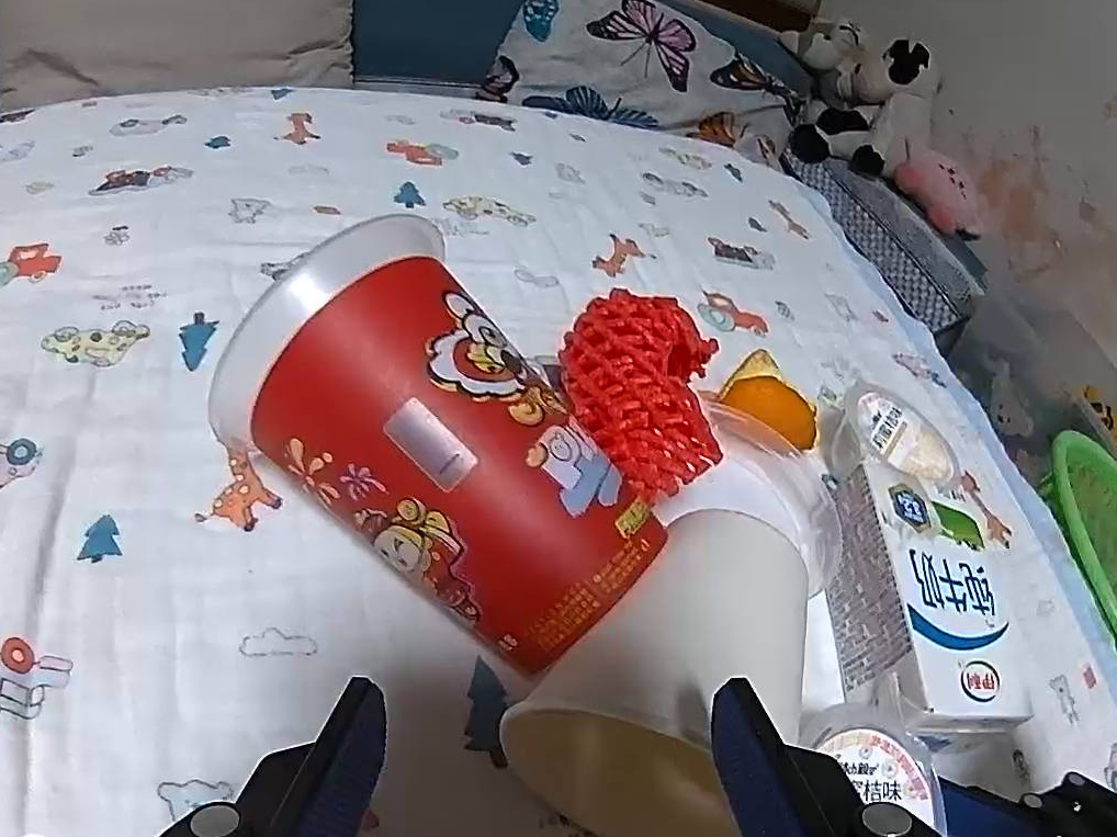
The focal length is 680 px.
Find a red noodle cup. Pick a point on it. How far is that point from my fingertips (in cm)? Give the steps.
Where the fingertips would meet: pixel (542, 696), depth ~ 13.1 cm
Red noodle cup: pixel (365, 375), depth ~ 15.7 cm
Ahead = object depth - fingertip depth = 15.7 - 13.1 = 2.6 cm
Right of the fingertips ~ -4.3 cm
Down from the fingertips ~ -7.0 cm
Total distance = sqrt(ahead**2 + right**2 + down**2) = sqrt(2.6**2 + (-4.3)**2 + (-7.0)**2) = 8.6 cm
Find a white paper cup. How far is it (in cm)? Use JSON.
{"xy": [609, 736], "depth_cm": 14.2}
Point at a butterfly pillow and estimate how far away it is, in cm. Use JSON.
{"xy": [590, 44], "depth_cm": 93.5}
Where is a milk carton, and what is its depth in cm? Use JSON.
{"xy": [920, 613], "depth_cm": 20.5}
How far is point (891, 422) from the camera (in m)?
0.287
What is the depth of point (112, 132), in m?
0.319
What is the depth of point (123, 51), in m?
0.655
